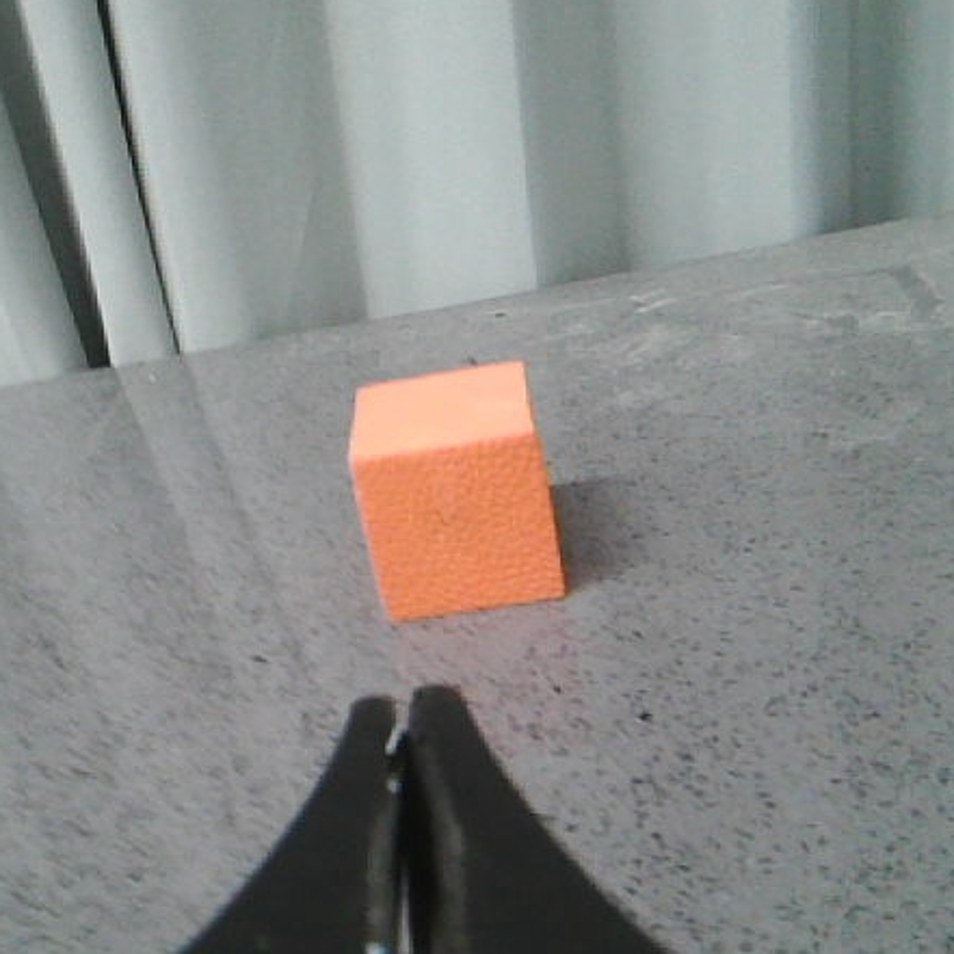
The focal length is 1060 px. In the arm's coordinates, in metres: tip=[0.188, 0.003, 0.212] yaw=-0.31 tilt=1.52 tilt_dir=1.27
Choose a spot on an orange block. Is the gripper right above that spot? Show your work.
Orange block: at (448, 474)
Where the gripper would land: below the image
Gap right in the image ~ 0.000 m
Gap up in the image ~ 0.207 m
Image right, in the arm's axes = (cos(yaw), sin(yaw)) = (cos(-0.31), sin(-0.31)) = (0.952, -0.305)
Image up, in the arm's axes = (-sin(yaw), cos(yaw)) = (0.305, 0.952)
Move = gap right * image right + gap up * image up = 0.000 * (0.952, -0.305) + 0.207 * (0.305, 0.952) = (0.063, 0.197) m
Goal = tip + move = (0.188, 0.003) + (0.063, 0.197) = (0.251, 0.200) m
Length of the move = sqrt(0.063**2 + 0.197**2) = 0.207 m
Lined up (within 0.02 m)? 0.207 >= 0.02, so no
